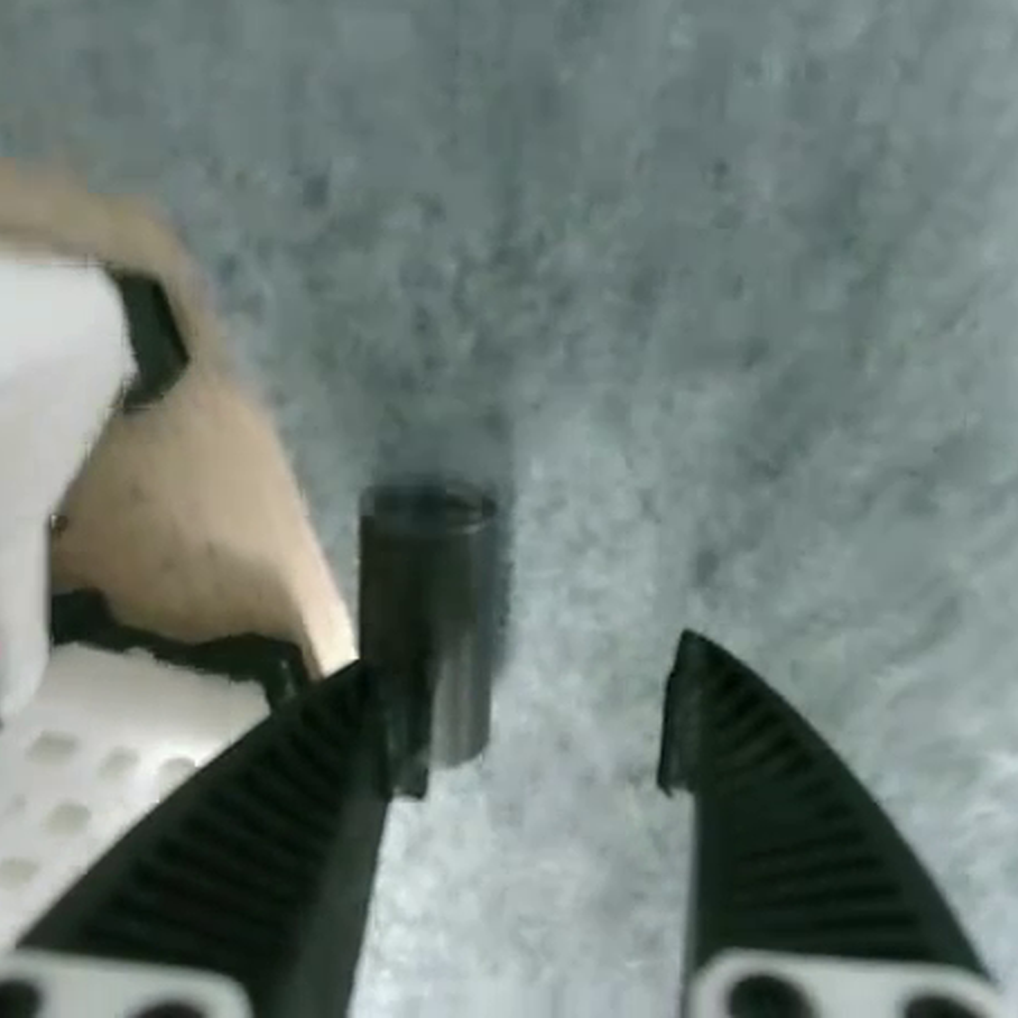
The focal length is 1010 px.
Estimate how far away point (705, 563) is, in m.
0.14
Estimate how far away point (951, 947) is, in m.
0.08
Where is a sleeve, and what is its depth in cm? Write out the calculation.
Pixel: (431, 611)
Endpoints: (432, 476), (432, 770)
Size in pixels = 770 − 476 = 294 px
True size ≈ 3.9 cm
Depth = focal length × true size / size in pixels = 1010 × 3.9 / 294 = 13.4 cm
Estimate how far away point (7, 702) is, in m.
0.12
